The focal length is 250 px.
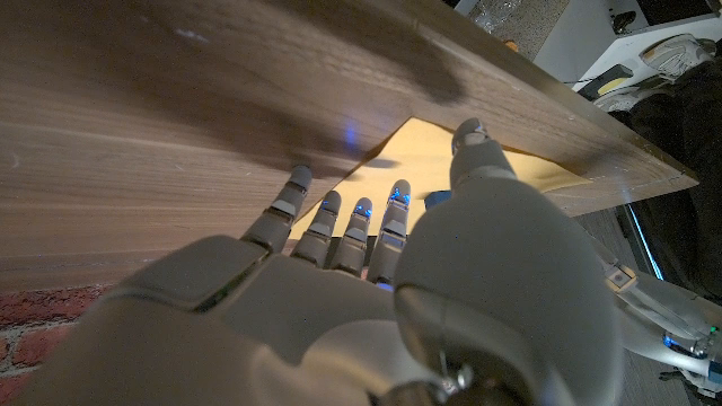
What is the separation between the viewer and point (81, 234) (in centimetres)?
23.3

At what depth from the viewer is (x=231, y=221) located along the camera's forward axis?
0.267m

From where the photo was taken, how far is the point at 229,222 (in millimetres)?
269

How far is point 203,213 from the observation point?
0.232 m

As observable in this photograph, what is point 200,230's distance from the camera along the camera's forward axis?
28.1cm

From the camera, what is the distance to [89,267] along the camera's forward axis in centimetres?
36.3
